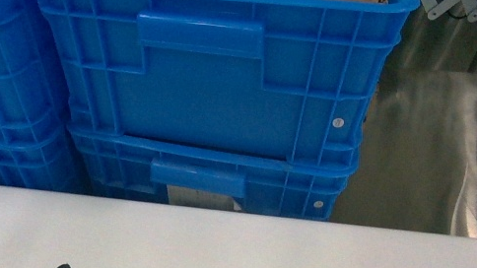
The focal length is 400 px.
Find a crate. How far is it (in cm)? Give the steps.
Pixel: (266, 76)
Edge pixels: (56, 42), (378, 74)
Size in pixels = √((378 - 56)² + (74 - 42)²) = 324 px
True size ≈ 28.8 cm
Depth = focal length · true size / size in pixels = 400 · 28.8 / 324 = 35.6 cm
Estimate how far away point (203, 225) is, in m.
0.41
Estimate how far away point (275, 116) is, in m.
0.37
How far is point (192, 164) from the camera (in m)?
0.42
